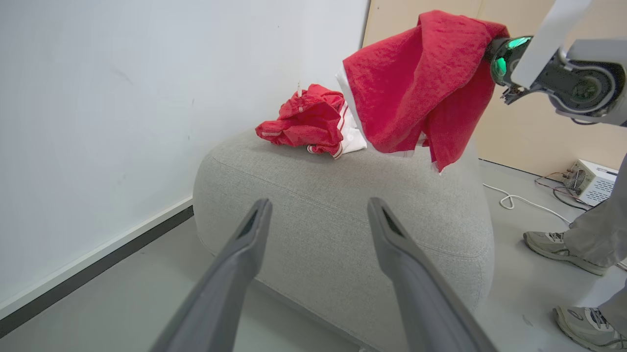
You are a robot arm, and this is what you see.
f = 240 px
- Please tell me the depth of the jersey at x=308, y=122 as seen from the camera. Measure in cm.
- 41.1 centimeters.
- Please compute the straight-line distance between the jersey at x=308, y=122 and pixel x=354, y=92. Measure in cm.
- 13.5 centimeters.
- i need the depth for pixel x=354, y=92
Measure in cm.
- 28.9 centimeters.
